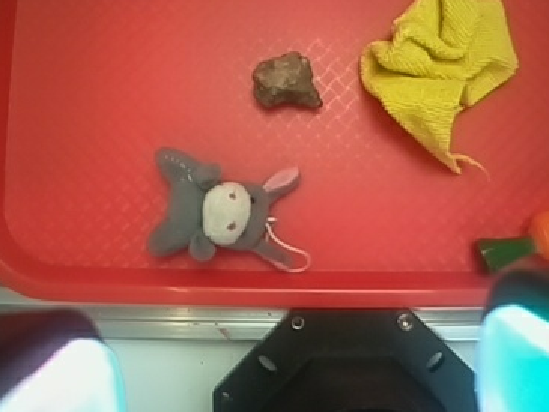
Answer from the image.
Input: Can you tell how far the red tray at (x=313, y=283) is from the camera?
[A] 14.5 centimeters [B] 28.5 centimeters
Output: B
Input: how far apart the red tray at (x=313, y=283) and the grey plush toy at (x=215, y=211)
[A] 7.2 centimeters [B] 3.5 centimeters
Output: A
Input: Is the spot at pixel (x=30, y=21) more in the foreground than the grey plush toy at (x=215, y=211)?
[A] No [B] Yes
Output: A
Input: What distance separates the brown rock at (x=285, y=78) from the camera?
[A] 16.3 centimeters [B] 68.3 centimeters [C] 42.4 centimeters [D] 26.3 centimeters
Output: D
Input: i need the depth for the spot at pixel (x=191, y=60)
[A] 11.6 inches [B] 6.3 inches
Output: A
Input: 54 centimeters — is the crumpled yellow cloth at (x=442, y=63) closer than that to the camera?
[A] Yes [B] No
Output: A
